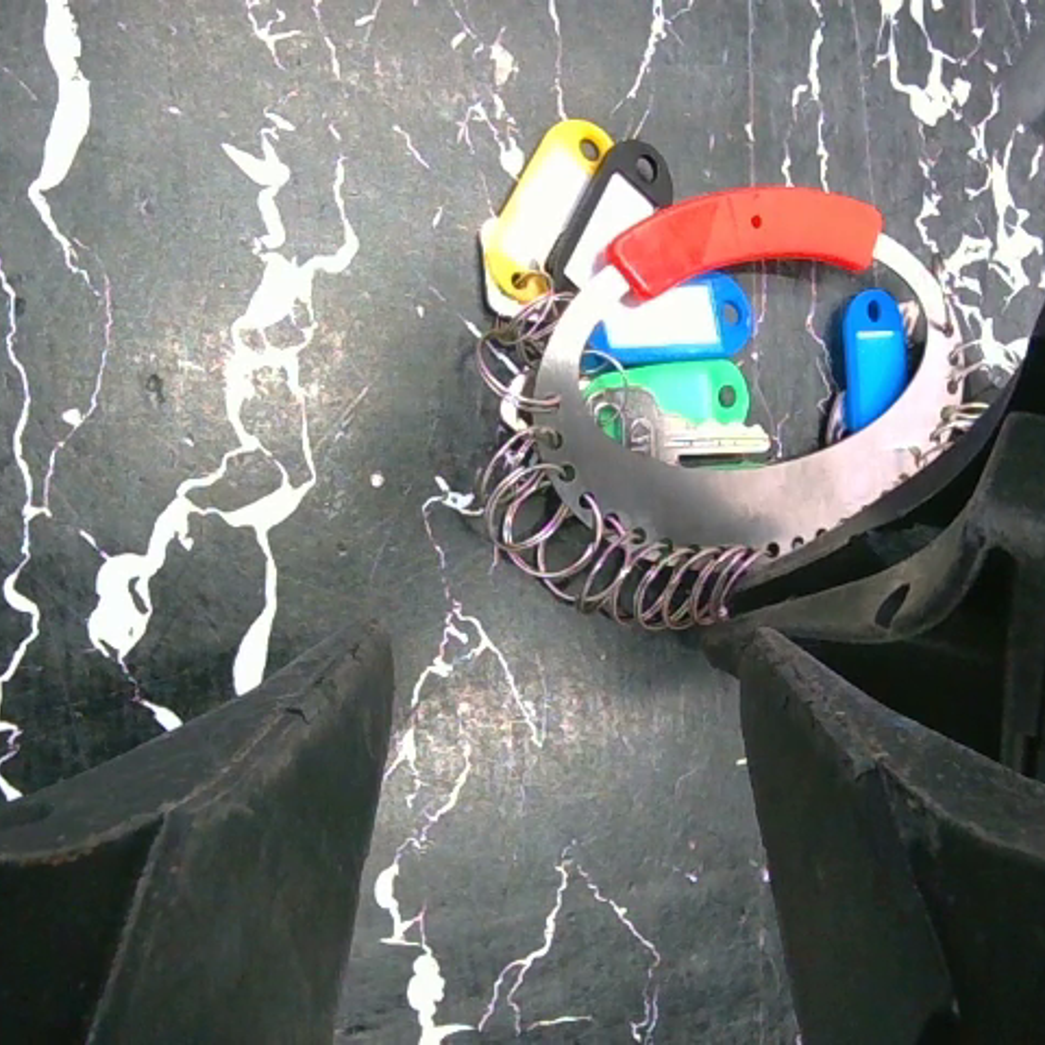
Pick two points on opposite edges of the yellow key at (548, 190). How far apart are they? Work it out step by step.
Actual size ≈ 4.5 cm
Edges: (501, 291), (581, 121)
Apparent size = √((581 - 501)² + (291 - 121)²) = 188 px
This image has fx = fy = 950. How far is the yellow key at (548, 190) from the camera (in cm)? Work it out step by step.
Depth = focal length × actual size / apparent size = 950 × 4.5 / 188 = 22.7 cm
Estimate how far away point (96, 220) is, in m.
0.184
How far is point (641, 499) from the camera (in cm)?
22.3
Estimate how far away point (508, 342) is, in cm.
21.8
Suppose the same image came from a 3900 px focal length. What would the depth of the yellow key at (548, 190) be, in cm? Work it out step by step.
Depth = focal length × actual size / apparent size = 3900 × 4.5 / 188 = 93.4 cm
